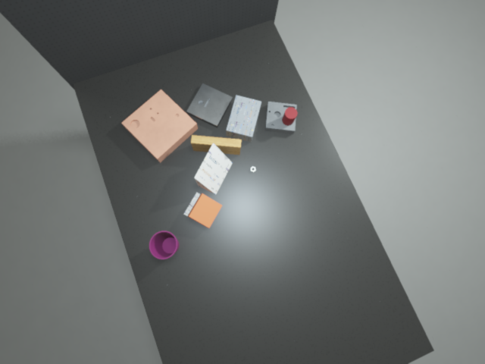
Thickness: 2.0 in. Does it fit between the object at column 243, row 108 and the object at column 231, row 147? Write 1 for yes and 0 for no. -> 0
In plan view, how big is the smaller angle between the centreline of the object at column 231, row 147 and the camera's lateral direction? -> About 4 deg
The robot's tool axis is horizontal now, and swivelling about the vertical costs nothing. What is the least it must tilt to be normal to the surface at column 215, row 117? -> About 89 deg
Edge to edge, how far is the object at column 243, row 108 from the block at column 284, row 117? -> About 1.0 in
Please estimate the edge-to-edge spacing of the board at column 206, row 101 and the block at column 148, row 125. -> About 0.5 in
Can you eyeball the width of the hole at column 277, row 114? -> About 0.9 in
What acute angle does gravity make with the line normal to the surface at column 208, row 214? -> About 16 deg
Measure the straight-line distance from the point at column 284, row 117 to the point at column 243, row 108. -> About 5.6 in
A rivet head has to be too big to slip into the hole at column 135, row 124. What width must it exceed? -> About 1.3 in
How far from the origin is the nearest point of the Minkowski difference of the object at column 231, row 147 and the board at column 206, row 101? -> About 2.6 in
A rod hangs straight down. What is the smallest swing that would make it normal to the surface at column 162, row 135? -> About 0 deg
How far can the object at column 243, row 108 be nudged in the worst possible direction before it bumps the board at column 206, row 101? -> About 0.6 in
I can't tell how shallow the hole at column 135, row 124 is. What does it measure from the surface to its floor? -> About 0.3 in
